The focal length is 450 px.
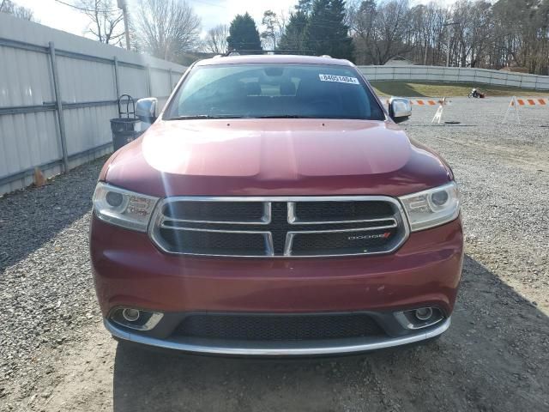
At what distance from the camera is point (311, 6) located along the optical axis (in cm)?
6531

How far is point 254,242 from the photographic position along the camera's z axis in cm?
199

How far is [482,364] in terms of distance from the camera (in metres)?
2.48

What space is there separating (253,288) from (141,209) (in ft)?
2.07

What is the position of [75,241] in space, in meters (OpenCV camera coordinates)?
(-2.00, 0.36, 4.46)

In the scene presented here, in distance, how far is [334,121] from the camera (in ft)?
9.79

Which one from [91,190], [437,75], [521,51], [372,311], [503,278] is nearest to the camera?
[372,311]

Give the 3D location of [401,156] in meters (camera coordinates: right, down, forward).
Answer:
(0.64, -0.25, 2.27)

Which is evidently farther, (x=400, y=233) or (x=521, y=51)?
(x=521, y=51)

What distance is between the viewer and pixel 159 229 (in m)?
2.01

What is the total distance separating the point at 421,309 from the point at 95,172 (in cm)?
744

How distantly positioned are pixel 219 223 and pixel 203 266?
0.65 ft

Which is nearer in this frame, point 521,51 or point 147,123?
point 147,123

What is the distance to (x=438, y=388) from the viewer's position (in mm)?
2277

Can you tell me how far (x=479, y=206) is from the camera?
565 centimetres

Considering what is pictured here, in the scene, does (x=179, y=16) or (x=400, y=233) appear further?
(x=179, y=16)

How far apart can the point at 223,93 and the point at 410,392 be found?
2399 mm

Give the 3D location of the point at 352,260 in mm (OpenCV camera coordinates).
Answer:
(344, 242, 1979)

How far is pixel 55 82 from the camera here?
7781 mm

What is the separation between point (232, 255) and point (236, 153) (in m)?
0.54

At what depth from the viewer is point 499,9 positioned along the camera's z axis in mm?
66125

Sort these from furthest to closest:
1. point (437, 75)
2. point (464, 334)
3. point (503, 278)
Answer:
point (437, 75) → point (503, 278) → point (464, 334)

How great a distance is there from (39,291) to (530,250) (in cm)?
427
